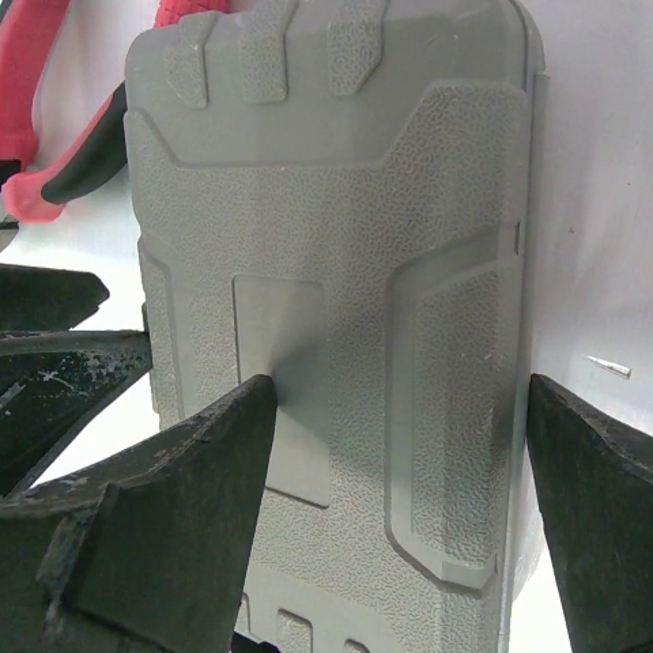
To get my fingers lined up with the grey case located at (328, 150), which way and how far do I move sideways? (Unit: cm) About 1.7 centimeters to the left.
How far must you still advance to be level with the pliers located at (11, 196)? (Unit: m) 0.112 meters along the approach axis.
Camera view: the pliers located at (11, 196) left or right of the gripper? My answer: left.
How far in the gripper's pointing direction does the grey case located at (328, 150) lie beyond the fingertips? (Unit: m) Approx. 0.033 meters.
